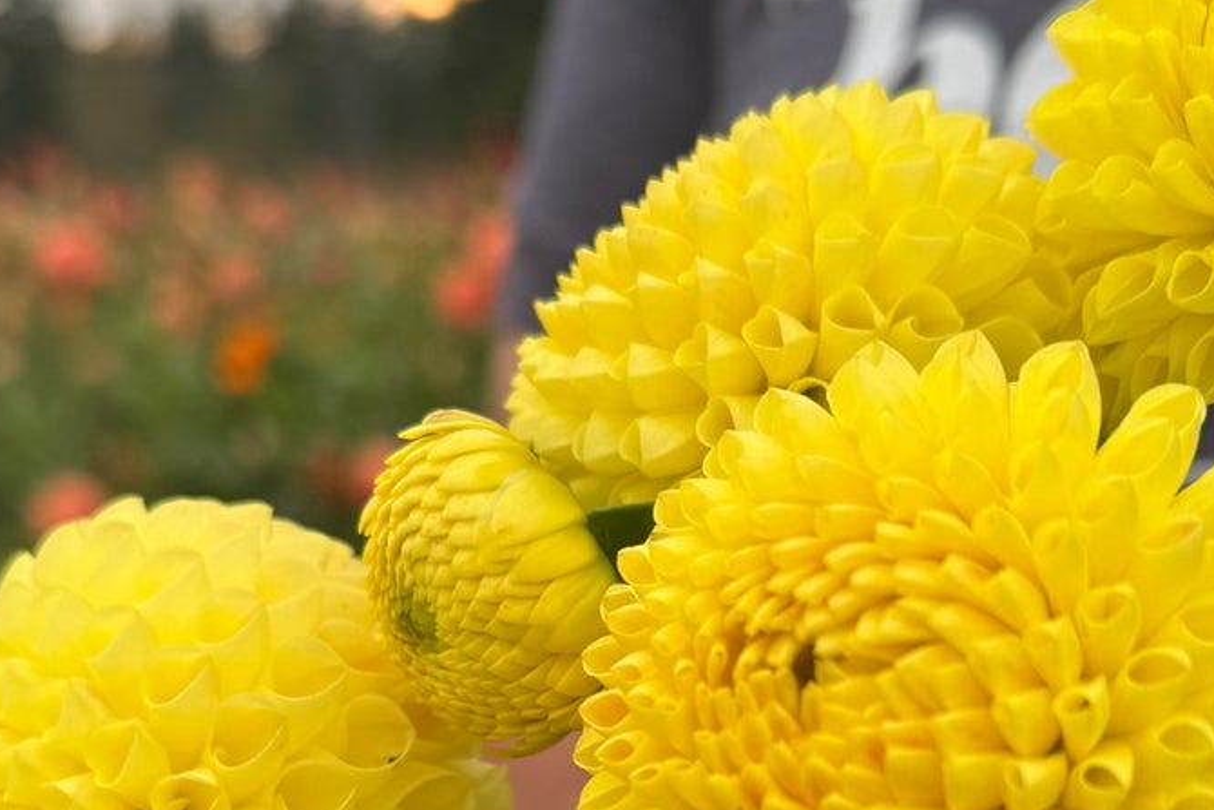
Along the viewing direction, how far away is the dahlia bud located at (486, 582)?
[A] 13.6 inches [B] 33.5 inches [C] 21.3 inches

A

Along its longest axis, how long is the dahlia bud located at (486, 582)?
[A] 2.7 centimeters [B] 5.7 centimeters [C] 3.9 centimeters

C

